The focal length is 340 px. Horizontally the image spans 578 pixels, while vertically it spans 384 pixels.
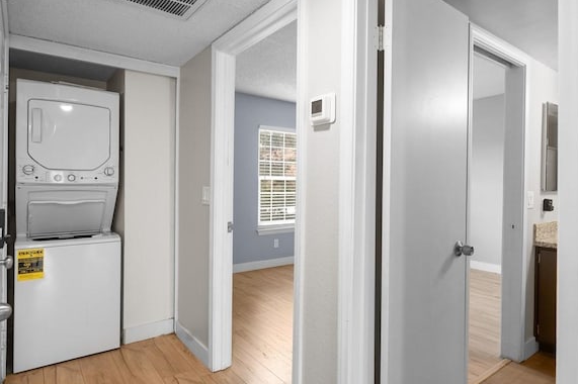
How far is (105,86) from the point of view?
10.5ft

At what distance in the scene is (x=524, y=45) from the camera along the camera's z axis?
91.8 inches

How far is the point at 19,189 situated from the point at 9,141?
0.71 meters

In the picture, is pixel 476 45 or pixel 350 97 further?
pixel 476 45

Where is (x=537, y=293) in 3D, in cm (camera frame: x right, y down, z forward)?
(191, 78, 259)

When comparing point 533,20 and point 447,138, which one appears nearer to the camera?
point 447,138

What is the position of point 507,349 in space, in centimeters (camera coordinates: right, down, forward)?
(162, 117, 251)

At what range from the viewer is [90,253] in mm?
2498

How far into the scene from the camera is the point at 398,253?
52.3 inches

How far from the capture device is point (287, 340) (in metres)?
2.79

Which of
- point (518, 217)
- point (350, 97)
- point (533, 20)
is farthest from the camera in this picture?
point (518, 217)

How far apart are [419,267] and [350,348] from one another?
44 centimetres

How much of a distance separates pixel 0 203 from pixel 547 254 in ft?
11.7

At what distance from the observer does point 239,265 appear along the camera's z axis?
4825mm

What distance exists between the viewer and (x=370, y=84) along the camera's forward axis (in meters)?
1.30

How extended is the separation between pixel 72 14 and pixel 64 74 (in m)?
1.26

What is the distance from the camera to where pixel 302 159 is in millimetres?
1535

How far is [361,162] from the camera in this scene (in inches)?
50.8

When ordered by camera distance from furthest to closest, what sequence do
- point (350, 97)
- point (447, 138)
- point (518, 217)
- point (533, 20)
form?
point (518, 217) > point (533, 20) > point (447, 138) > point (350, 97)

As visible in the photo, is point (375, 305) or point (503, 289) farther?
point (503, 289)

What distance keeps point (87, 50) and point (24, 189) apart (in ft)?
3.55

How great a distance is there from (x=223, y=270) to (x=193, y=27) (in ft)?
5.21

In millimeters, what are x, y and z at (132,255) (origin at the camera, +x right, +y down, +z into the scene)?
(-1259, 508, 2737)
